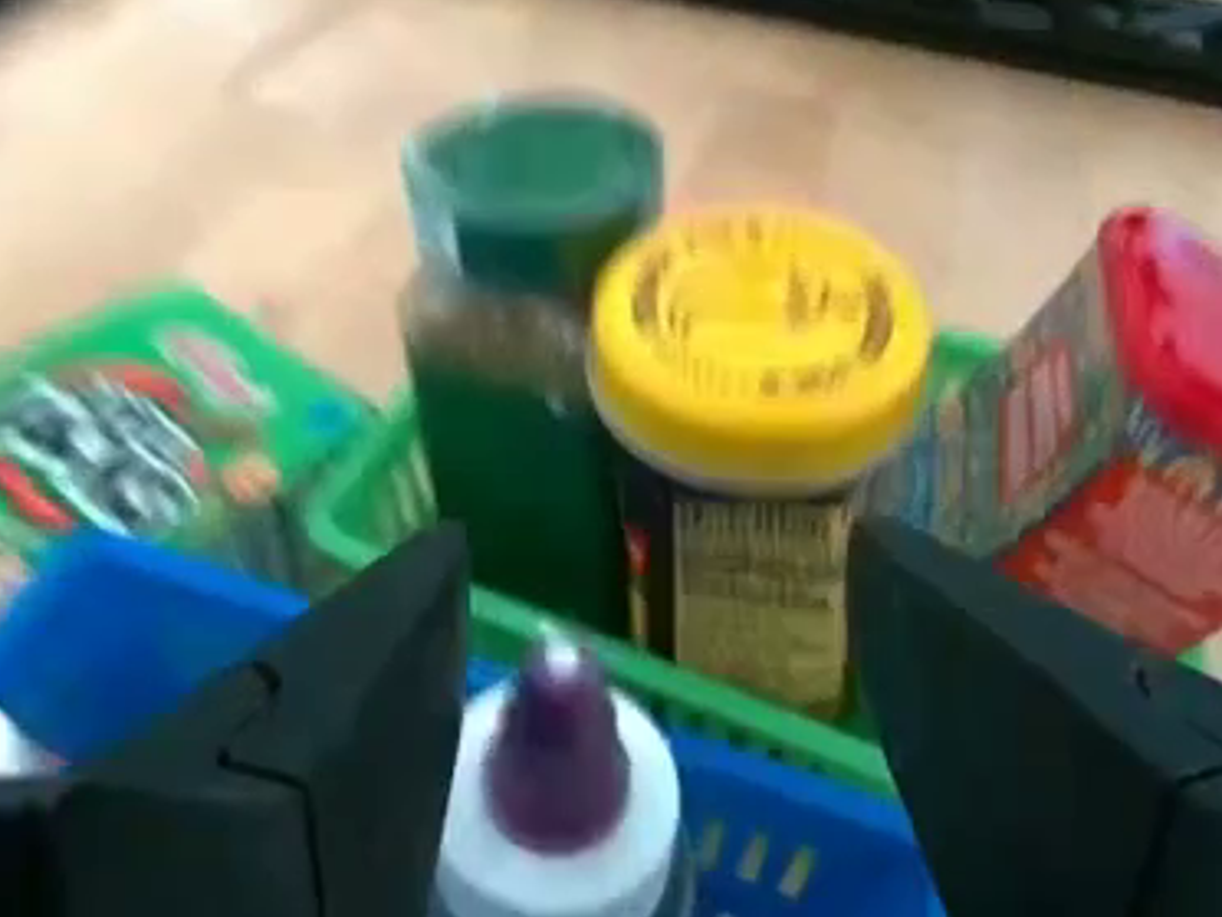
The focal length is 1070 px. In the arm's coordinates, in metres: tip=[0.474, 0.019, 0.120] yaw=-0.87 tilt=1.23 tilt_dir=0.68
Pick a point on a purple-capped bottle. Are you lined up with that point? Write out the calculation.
Purple-capped bottle: at (553, 767)
Spot straight below the gripper: below the picture
Gap right in the picture ≈ -0.009 m
Gap up in the picture ≈ -0.019 m (measured parallel to the ground, though from here the point appears above the landing spot)
Picture right, in the arm's axes = (cos(yaw), sin(yaw)) = (cos(-0.87), sin(-0.87)) = (0.645, -0.764)
Picture up, in the arm's axes = (-sin(yaw), cos(yaw)) = (0.764, 0.645)
Move = gap right · picture right + gap up · picture up = -0.009 · (0.645, -0.764) + (-0.019) · (0.764, 0.645) = (-0.020, -0.005) m
Target = tip + move = (0.474, 0.019) + (-0.020, -0.005) = (0.454, 0.014) m
Length of the move = √((-0.020)² + (-0.005)²) = 0.021 m
Lined up (within 0.02 m)? 0.021 ≥ 0.02, so no
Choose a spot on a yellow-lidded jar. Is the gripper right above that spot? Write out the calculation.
Yellow-lidded jar: at (760, 438)
Spot straight below the gripper: below the picture
Gap right in the picture ≈ 0.017 m
Gap up in the picture ≈ 0.028 m
Picture right, in the arm's axes = (cos(yaw), sin(yaw)) = (cos(-0.87), sin(-0.87)) = (0.645, -0.764)
Picture up, in the arm's axes = (-sin(yaw), cos(yaw)) = (0.764, 0.645)
Move = gap right · picture right + gap up · picture up = 0.017 · (0.645, -0.764) + 0.028 · (0.764, 0.645) = (0.032, 0.005) m
Target = tip + move = (0.474, 0.019) + (0.032, 0.005) = (0.506, 0.024) m
Length of the move = √(0.032² + 0.005²) = 0.032 m
Lined up (within 0.02 m)? 0.032 ≥ 0.02, so no
